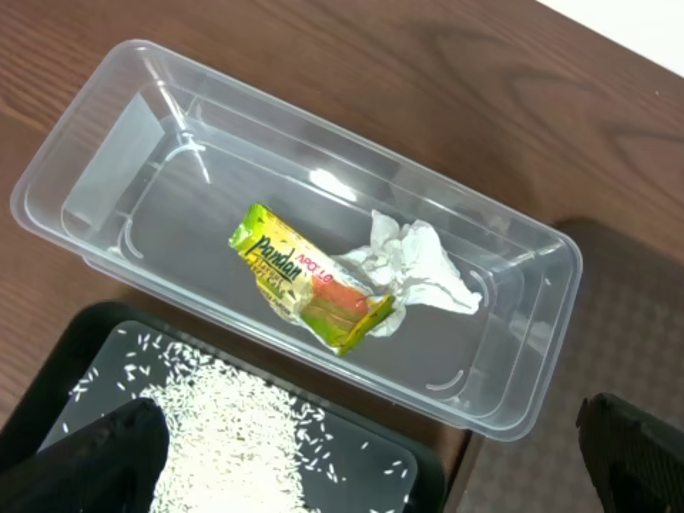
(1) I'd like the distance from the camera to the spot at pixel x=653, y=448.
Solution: I'd say 7.0 cm.
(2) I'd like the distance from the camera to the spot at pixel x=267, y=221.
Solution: I'd say 35.0 cm.
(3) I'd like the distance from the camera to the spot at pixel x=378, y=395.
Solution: I'd say 35.2 cm.
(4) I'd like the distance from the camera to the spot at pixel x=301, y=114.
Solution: I'd say 29.3 cm.
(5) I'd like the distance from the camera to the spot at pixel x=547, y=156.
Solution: I'd say 41.7 cm.
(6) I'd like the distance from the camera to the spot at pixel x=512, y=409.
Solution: I'd say 26.8 cm.
